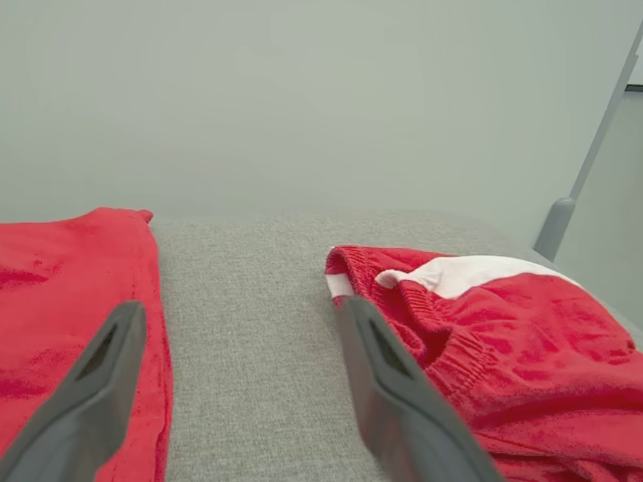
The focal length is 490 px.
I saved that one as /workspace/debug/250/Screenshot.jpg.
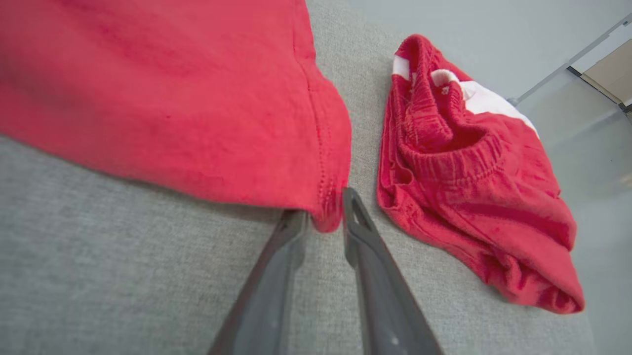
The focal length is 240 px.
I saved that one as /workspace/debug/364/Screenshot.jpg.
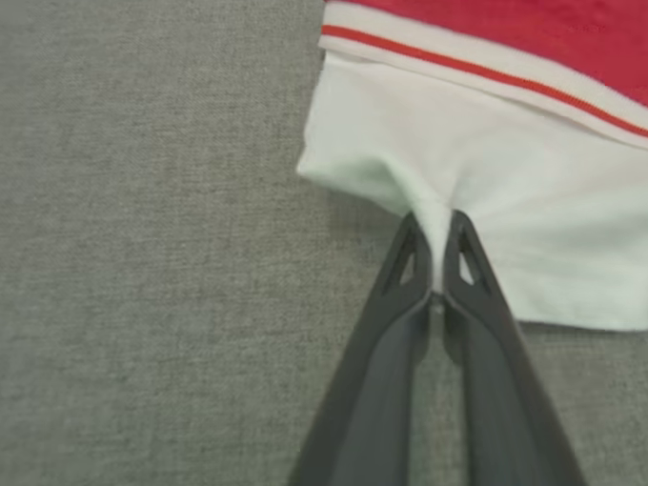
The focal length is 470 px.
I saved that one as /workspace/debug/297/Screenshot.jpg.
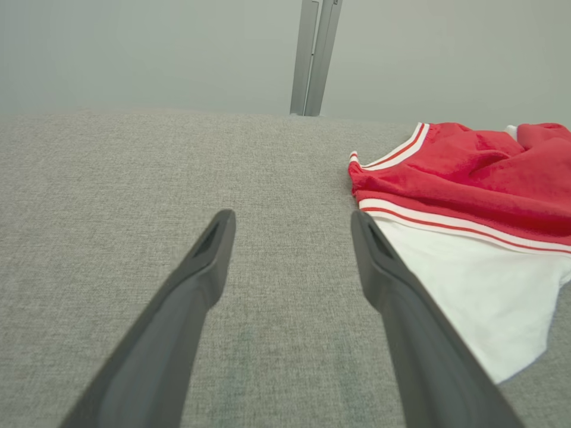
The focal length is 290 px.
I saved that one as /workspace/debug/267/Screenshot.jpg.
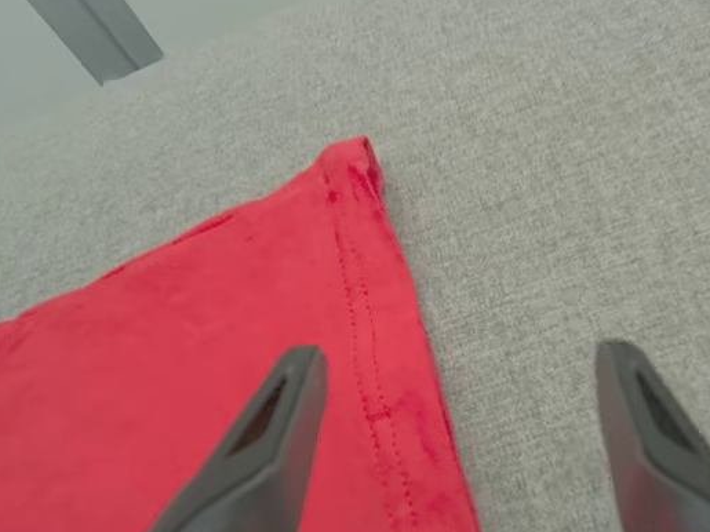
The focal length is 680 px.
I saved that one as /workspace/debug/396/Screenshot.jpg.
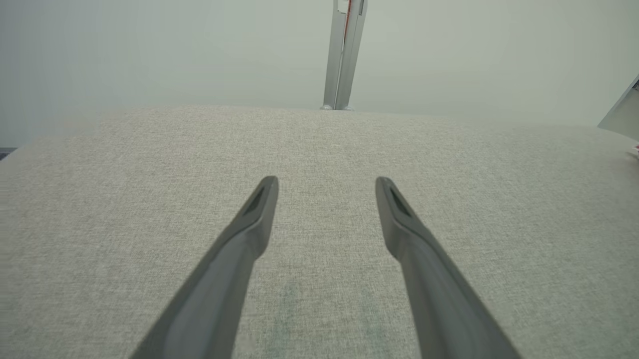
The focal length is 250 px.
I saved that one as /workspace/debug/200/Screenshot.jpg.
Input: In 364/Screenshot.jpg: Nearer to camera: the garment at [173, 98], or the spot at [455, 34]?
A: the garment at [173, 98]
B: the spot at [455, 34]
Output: A
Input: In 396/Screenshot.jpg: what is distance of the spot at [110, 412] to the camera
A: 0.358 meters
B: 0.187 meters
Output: B
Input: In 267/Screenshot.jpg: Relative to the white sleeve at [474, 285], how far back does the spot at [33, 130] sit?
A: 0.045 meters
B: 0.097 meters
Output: B
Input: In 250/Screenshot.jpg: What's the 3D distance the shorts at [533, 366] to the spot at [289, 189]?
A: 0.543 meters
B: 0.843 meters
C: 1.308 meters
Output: A
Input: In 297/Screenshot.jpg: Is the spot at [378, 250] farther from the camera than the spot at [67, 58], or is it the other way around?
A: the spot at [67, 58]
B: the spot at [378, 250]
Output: A
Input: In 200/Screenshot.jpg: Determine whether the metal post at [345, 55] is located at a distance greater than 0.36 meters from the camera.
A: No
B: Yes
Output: B
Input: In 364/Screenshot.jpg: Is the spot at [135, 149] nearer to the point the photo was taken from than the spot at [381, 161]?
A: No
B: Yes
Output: B
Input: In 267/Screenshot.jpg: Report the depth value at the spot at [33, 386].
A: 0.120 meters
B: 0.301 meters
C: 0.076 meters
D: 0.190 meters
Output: A
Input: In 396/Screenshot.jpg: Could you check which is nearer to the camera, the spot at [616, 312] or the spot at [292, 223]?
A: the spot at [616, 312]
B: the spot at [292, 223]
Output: A
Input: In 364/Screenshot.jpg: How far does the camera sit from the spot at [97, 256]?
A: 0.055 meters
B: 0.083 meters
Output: B
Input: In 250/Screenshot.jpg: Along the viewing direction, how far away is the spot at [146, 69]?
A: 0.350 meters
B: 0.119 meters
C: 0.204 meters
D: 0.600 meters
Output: D
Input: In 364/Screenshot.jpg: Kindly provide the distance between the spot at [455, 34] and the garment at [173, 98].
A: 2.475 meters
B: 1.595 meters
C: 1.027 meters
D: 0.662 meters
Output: D
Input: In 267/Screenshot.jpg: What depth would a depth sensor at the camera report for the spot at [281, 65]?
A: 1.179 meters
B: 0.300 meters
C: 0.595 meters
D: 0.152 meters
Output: C
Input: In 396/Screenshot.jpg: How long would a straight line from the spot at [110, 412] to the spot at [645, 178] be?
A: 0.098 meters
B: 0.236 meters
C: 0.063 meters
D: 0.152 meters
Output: D
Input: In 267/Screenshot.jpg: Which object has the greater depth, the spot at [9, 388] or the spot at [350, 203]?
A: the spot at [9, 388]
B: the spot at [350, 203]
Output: B
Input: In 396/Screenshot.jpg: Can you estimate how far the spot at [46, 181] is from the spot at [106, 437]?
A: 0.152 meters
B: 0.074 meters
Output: A
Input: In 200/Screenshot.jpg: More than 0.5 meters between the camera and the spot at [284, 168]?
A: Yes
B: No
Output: B
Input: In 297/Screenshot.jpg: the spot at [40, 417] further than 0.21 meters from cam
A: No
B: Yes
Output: A
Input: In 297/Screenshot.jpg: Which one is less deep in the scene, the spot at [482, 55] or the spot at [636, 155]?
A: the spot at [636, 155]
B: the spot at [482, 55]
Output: A
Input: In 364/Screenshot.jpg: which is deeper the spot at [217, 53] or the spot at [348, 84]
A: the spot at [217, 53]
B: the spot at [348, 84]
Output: B
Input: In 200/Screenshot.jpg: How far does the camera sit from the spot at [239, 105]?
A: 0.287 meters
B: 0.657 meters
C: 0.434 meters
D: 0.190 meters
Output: B
